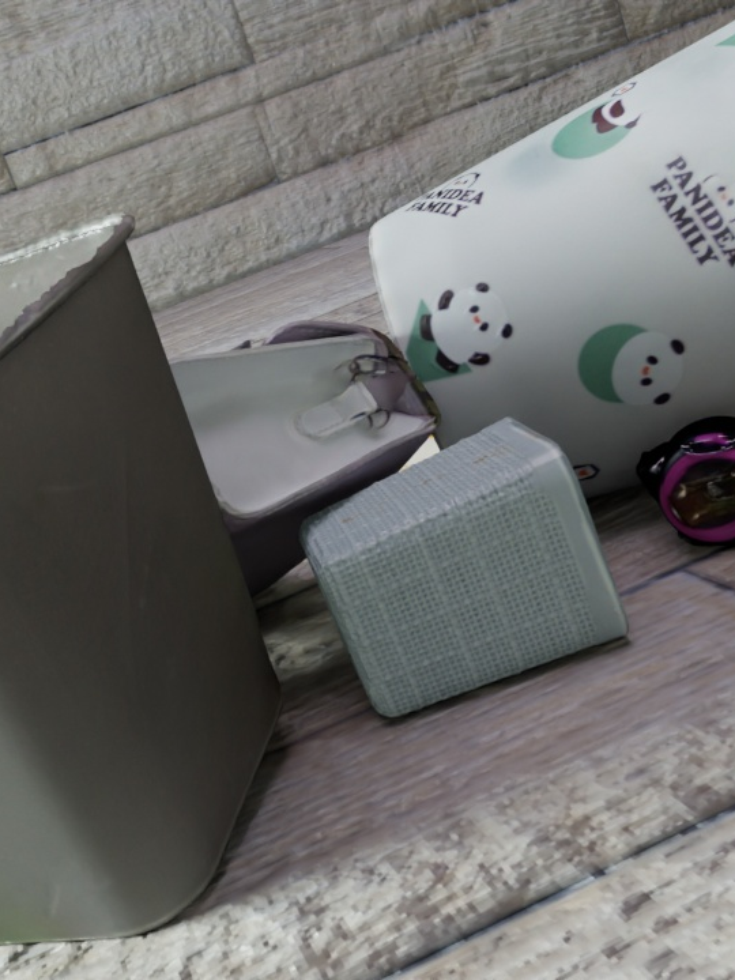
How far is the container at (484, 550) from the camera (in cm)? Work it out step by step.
Edge pixels: (331, 614), (590, 514)
Real span ≈ 12.2 cm
Apparent span = sqrt((590 - 331)^2 + (614 - 514)^2) = 278 px
Focal length ≈ 1250 px
Distance from the camera = focal length * real span / apparent span = 1250 * 12.2 / 278 = 54.9 cm
